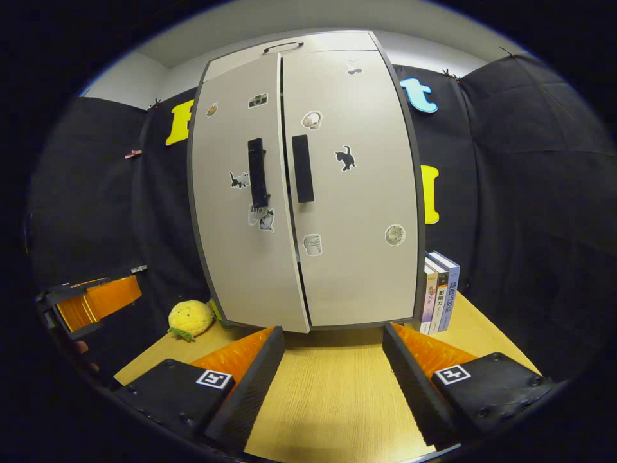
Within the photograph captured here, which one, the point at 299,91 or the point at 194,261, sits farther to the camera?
the point at 194,261

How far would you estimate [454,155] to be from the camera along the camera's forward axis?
74.4 centimetres

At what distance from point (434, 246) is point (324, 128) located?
2.575ft

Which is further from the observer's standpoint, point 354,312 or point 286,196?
point 354,312

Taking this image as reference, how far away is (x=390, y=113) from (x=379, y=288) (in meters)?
0.433

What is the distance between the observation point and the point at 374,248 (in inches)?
15.61

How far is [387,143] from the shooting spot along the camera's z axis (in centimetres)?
35.4

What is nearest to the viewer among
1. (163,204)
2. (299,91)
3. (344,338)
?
(299,91)

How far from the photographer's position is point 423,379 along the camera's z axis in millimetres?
59

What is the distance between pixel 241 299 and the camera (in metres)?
0.444

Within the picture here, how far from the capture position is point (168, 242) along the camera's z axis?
2.522 ft

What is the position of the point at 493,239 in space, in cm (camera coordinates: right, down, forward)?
(88.1, 3.6, 68.7)

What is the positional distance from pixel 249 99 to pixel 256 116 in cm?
6.0

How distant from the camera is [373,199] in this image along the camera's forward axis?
37.7 cm

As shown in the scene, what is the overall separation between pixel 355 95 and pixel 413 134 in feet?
0.510

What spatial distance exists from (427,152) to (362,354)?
3.071 ft

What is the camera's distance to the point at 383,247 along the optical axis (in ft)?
1.296

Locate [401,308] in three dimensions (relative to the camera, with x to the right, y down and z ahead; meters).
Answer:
(0.218, 0.209, 0.422)

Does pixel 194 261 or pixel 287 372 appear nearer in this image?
pixel 287 372

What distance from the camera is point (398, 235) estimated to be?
38.8cm

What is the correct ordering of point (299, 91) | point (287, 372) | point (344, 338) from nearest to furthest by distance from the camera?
1. point (299, 91)
2. point (287, 372)
3. point (344, 338)

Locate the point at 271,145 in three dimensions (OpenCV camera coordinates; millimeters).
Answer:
(-72, -182, 348)

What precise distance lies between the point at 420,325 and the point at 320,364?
318mm
